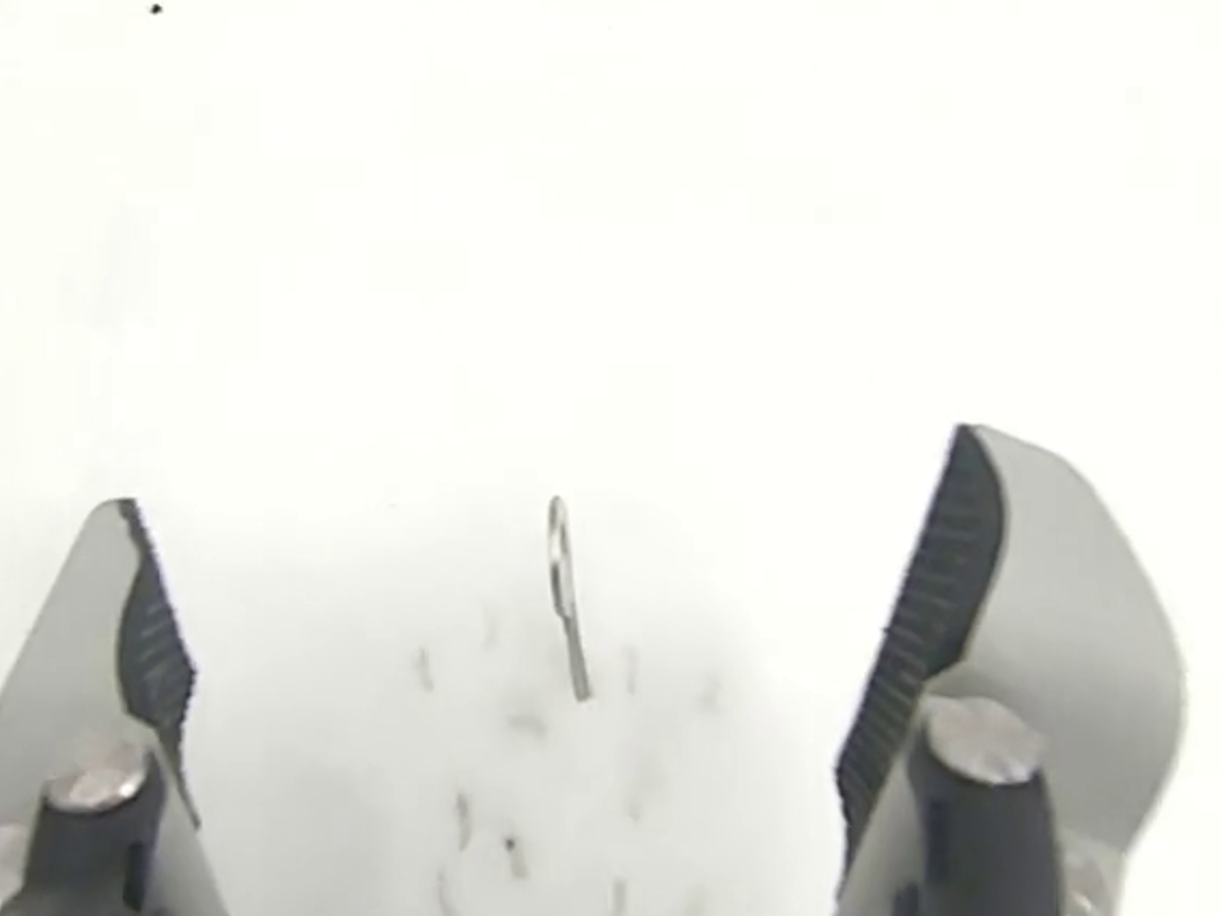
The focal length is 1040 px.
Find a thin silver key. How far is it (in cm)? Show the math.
Position in the image: (567, 617)
Edge pixels: (550, 498), (579, 699)
Span in the image = √((579 - 550)² + (699 - 498)²) = 203 px
True span ≈ 3.4 cm
Distance = focal length × true span / span in the image = 1040 × 3.4 / 203 = 17.4 cm
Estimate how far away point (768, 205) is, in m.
0.202
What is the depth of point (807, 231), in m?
0.201
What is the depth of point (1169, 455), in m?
0.196
